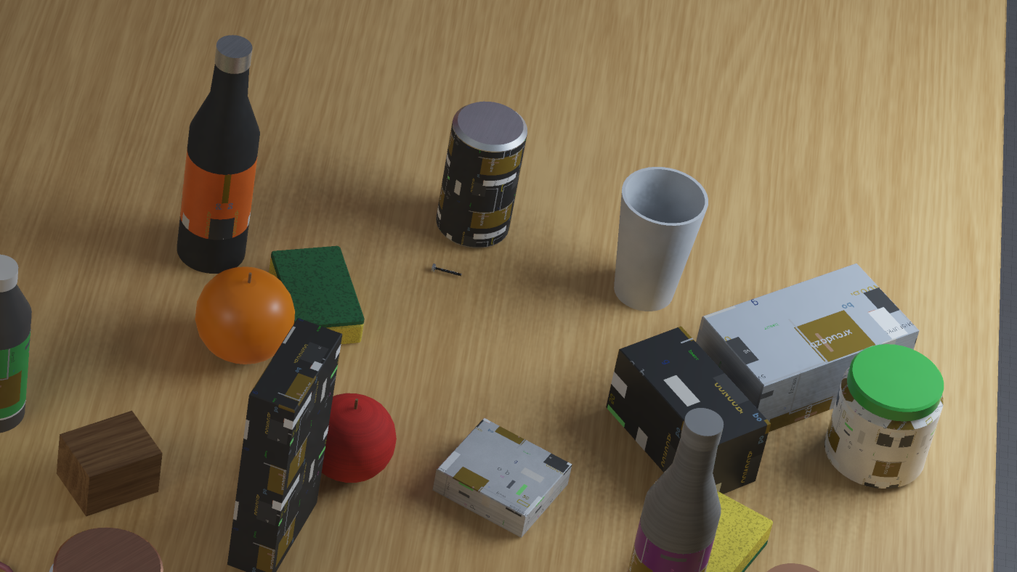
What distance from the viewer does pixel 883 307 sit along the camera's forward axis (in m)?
3.092

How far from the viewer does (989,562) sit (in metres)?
2.975

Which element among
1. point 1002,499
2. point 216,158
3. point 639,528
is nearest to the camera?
point 639,528

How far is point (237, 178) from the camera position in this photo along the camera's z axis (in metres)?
3.030

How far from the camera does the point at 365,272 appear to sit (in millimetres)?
3127

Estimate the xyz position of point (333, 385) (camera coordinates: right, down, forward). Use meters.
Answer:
(-0.138, 0.078, 2.818)

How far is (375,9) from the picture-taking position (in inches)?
133.75

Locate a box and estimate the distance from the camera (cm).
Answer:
(802, 341), 304.5 cm

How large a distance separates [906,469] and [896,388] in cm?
7.6

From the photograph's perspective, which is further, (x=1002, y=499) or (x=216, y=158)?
(x=1002, y=499)

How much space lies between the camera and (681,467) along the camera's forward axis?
2735 mm

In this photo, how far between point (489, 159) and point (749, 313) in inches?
10.30

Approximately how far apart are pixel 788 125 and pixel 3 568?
3.065ft

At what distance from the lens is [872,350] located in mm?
3002

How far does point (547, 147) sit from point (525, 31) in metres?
0.168

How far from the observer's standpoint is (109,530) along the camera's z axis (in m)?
2.672

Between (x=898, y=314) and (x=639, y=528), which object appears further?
(x=898, y=314)

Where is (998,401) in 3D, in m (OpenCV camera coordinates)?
(0.594, 0.140, 4.330)
